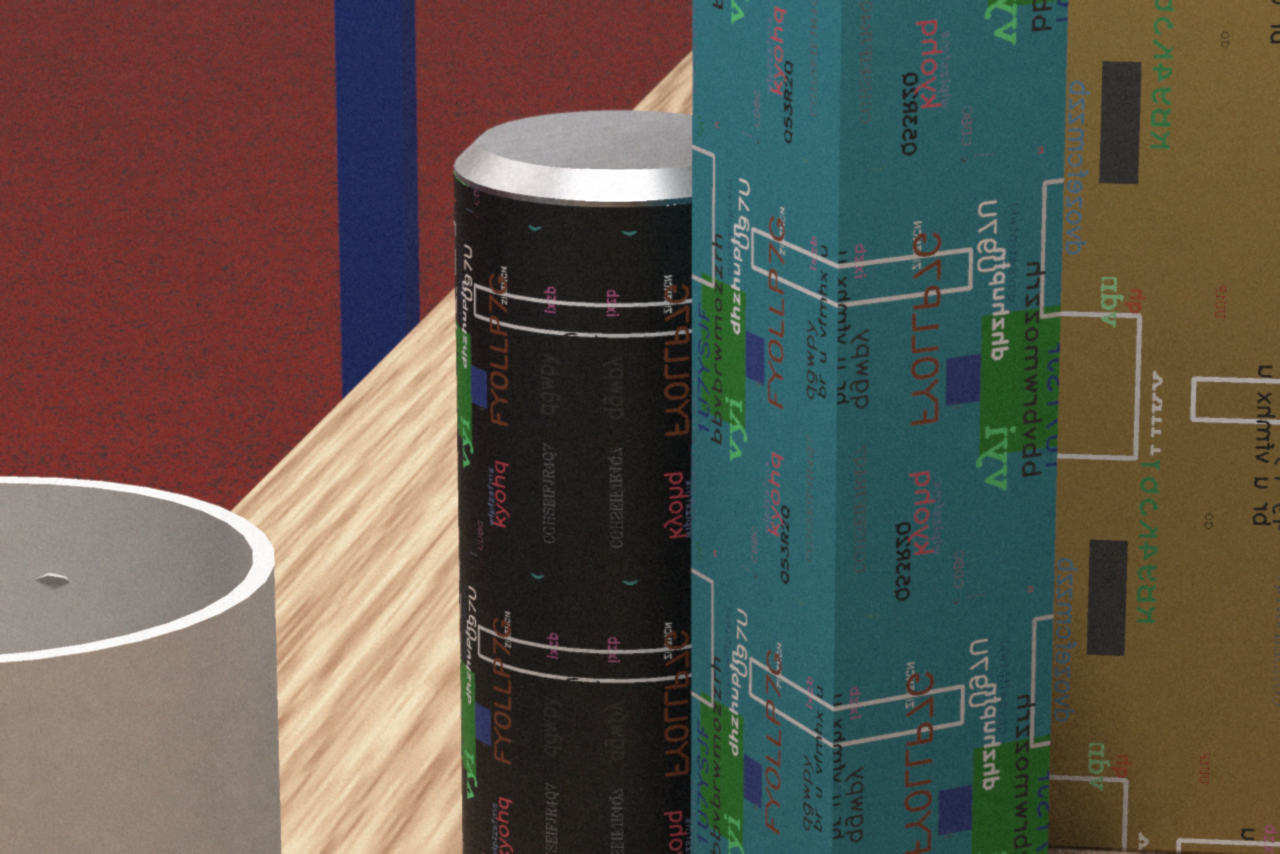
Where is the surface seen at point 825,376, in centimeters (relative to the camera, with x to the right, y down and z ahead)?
(2.7, -0.7, 67.6)

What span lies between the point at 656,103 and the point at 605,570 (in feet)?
2.26

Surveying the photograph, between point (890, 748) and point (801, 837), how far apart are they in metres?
0.02

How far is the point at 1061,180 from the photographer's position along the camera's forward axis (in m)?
0.68

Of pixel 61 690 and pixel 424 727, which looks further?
pixel 424 727

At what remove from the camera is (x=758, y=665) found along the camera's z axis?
27.86 inches

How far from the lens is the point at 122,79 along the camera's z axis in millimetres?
4421

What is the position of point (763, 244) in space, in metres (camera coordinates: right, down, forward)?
(0.018, -0.027, 0.689)

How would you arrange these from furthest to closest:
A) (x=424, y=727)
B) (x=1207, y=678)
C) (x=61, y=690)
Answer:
(x=424, y=727)
(x=1207, y=678)
(x=61, y=690)

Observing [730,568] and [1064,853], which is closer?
[730,568]

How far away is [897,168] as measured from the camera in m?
0.67

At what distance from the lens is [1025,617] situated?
699 millimetres

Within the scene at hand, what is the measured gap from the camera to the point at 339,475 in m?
1.03

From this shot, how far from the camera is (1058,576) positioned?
2.611ft

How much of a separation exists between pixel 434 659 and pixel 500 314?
0.615 feet

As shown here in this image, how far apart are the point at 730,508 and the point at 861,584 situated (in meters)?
0.03

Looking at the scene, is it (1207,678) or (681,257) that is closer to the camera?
(681,257)

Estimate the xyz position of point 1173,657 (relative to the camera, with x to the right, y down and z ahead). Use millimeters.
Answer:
(92, 40, 798)

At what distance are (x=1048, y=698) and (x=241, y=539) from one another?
0.420ft

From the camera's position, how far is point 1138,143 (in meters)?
0.77

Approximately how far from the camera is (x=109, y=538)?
2.278 ft

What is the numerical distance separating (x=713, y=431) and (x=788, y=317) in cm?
3.4

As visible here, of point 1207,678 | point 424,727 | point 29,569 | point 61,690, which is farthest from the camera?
point 424,727
